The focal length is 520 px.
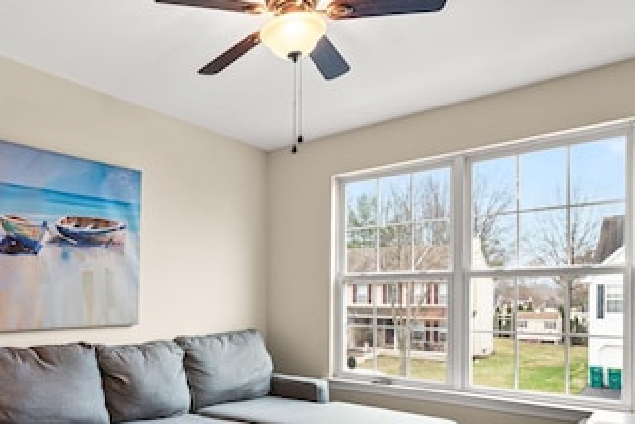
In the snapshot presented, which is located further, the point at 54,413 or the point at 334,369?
the point at 334,369

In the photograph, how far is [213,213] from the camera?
3987 millimetres

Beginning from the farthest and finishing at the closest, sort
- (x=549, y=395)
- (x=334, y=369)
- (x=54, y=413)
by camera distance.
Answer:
(x=334, y=369) > (x=549, y=395) > (x=54, y=413)

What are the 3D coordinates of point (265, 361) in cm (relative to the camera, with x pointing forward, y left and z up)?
(372, 40, -110)

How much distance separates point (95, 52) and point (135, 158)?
32.2 inches

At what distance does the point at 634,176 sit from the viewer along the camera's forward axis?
3.32 metres

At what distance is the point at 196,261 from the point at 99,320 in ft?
3.15

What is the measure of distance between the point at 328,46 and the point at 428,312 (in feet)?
7.09

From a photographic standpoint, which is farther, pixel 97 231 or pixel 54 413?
pixel 97 231

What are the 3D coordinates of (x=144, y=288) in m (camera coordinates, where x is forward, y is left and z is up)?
(3.30, 1.16, -0.51)

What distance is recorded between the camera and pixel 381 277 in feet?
13.2

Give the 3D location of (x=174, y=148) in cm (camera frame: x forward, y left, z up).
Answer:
(370, 105, 44)

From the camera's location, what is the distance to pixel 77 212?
9.51 ft

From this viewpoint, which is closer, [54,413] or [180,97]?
[54,413]

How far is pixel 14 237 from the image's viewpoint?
256 centimetres

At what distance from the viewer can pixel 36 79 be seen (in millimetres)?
2831

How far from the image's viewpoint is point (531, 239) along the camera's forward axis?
3.59m

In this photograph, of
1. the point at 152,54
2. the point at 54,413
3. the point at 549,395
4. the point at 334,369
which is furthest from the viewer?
the point at 334,369

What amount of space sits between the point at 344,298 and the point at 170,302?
1.40 m

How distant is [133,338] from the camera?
318 cm

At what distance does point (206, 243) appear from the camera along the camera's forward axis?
3.87 m

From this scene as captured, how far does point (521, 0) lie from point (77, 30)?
200 centimetres

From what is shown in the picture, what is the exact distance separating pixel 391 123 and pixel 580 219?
1.34m
